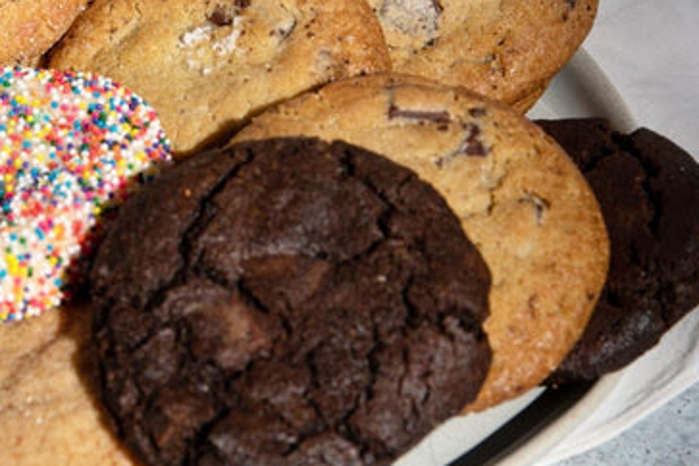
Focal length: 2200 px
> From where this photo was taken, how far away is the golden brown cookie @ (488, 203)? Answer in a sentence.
In camera coordinates, the golden brown cookie @ (488, 203) has a depth of 46.4 centimeters.
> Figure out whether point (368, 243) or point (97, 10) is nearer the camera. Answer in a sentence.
From the camera's viewpoint, the closer of point (97, 10) and point (368, 243) is point (368, 243).
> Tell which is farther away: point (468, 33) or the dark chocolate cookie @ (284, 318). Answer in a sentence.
In this photo, of point (468, 33) and the dark chocolate cookie @ (284, 318), the more distant one is point (468, 33).
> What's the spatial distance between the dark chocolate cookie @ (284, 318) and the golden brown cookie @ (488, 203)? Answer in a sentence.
As the crow flies, the dark chocolate cookie @ (284, 318) to the golden brown cookie @ (488, 203) is 5.8 centimeters.
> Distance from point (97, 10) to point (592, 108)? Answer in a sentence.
In the real scene, point (592, 108) and point (97, 10) are separated by 11.9 centimeters, point to point.
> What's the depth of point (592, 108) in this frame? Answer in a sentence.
The z-distance from the camera to point (592, 108) is 52.0 centimeters.
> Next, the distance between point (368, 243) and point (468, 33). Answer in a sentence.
Point (468, 33) lies at a distance from point (368, 243) of about 9.4 centimeters.
